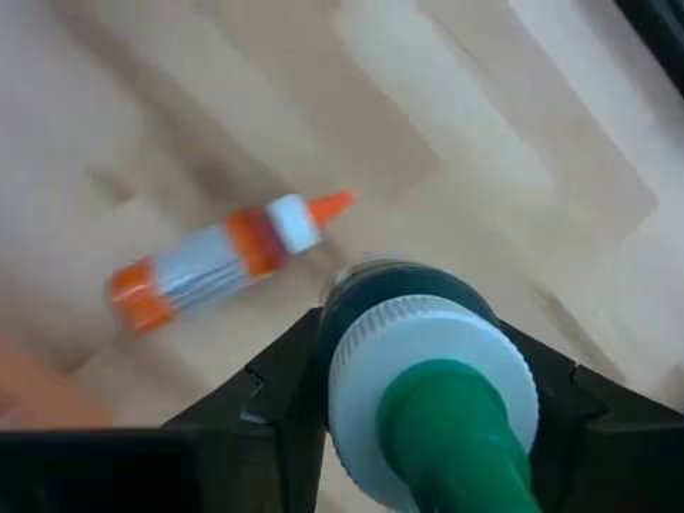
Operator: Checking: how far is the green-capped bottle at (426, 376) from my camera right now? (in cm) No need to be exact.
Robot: about 6 cm
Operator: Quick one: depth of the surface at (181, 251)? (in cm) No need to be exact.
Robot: about 21 cm
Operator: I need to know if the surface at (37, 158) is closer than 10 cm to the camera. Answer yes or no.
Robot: no
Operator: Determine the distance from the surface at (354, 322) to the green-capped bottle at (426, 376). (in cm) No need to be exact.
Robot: about 2 cm
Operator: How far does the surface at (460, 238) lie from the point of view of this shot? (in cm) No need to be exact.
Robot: about 26 cm
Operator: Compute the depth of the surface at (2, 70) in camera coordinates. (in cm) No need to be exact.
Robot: about 23 cm
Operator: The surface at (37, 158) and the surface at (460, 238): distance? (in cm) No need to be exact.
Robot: about 22 cm
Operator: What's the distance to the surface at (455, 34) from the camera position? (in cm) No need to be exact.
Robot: about 25 cm
